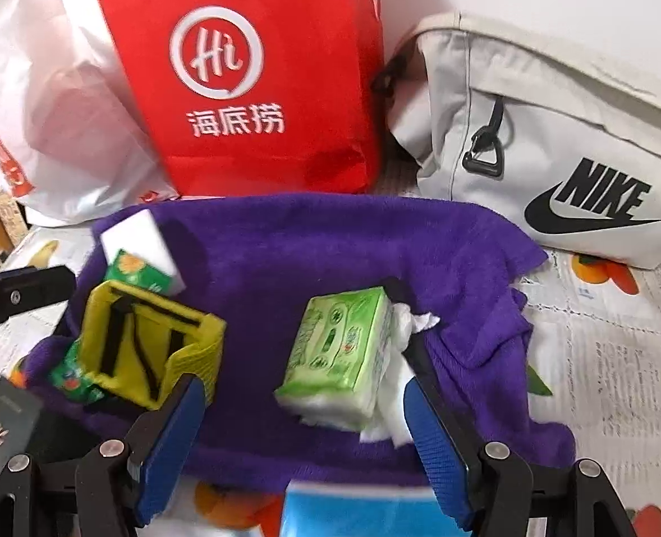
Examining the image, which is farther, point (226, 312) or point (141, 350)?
point (226, 312)

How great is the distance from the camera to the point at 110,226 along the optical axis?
28.4 centimetres

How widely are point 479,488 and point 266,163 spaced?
29.8 cm

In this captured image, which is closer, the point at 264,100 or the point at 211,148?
the point at 264,100

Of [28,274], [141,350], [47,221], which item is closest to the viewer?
[28,274]

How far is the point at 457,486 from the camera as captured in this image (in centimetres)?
6.6

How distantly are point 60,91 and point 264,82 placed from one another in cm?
22.0

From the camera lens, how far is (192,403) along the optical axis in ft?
0.304

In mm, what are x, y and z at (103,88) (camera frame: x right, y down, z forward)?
(-256, -215, 298)

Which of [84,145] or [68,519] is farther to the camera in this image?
[84,145]

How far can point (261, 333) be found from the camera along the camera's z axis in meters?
0.234

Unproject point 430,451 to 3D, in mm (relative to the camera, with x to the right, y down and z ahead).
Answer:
(29, 51, 85)

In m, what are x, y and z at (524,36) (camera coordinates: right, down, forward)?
(0.145, -0.172, 0.182)

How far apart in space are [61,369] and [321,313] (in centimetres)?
20.8

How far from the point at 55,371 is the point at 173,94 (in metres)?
0.260

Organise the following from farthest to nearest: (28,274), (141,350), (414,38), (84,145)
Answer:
1. (84,145)
2. (414,38)
3. (141,350)
4. (28,274)

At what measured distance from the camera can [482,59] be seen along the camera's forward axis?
20.4cm

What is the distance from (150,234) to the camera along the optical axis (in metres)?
0.255

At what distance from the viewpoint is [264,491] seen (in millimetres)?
151

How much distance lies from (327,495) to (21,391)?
0.200 metres

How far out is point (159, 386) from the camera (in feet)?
0.618

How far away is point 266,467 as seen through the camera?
144 millimetres

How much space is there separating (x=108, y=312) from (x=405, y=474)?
206 millimetres
